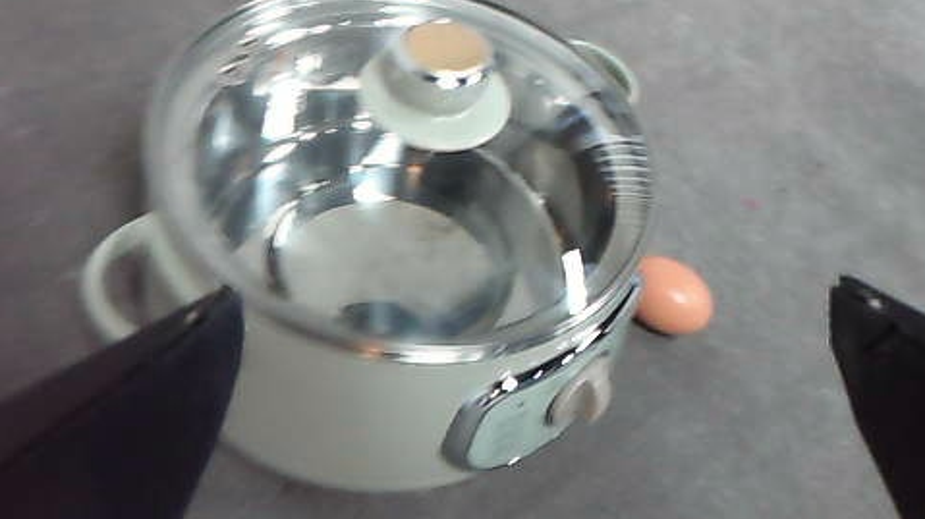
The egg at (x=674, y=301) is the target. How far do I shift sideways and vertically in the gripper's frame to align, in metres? right by 0.082; down by 0.205
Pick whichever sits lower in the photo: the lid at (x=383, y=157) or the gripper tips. the gripper tips
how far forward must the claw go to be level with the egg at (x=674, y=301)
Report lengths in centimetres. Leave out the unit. 33.9
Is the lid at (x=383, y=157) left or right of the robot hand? left
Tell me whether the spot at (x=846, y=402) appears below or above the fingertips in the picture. below
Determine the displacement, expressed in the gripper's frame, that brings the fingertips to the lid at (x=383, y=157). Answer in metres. left by 0.092; down by 0.124; forward by 0.371
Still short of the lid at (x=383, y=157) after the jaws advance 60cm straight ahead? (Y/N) N
